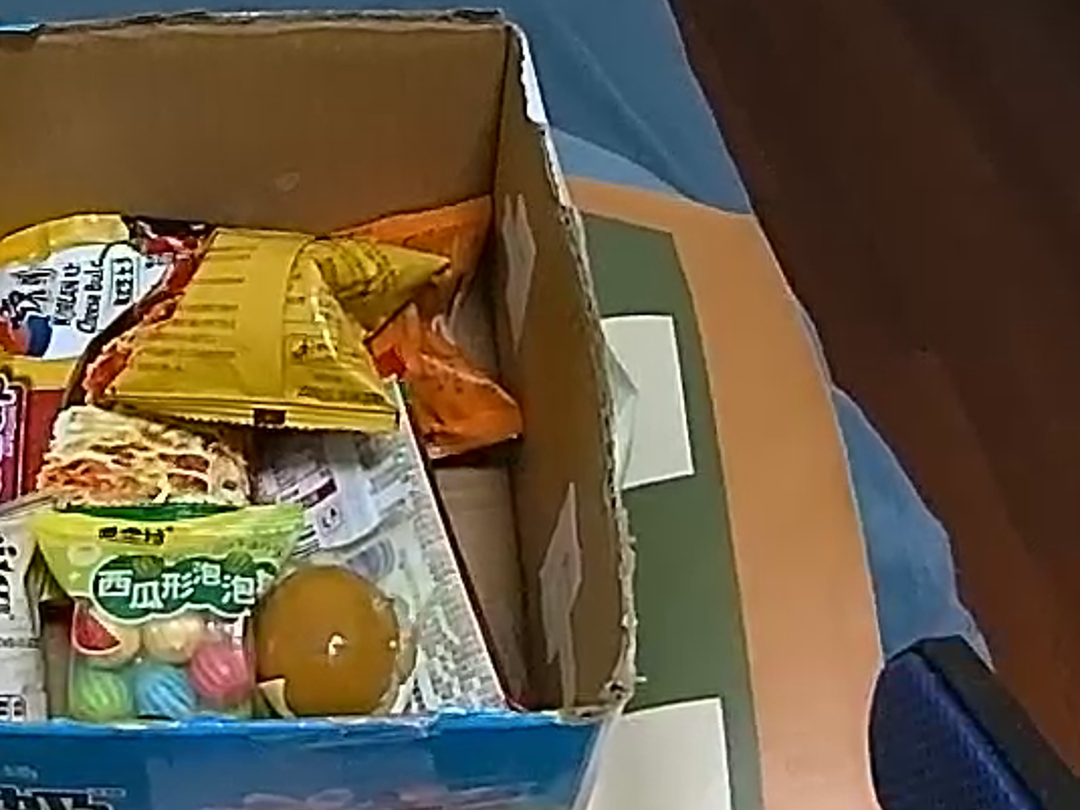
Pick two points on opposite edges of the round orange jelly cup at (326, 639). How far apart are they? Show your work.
True size ≈ 3.7 cm
Edges: (253, 639), (402, 639)
Apparent size = 402 − 253 = 149 px
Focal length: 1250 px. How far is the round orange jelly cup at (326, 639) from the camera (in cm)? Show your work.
Depth = focal length × true size ÷ apparent size = 1250 × 3.7 ÷ 149 = 31.0 cm
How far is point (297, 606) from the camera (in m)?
0.307
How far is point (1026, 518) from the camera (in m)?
1.251
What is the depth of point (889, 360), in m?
1.399
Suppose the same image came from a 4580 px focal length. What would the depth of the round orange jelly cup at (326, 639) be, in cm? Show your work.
Depth = focal length × true size ÷ apparent size = 4580 × 3.7 ÷ 149 = 113.7 cm
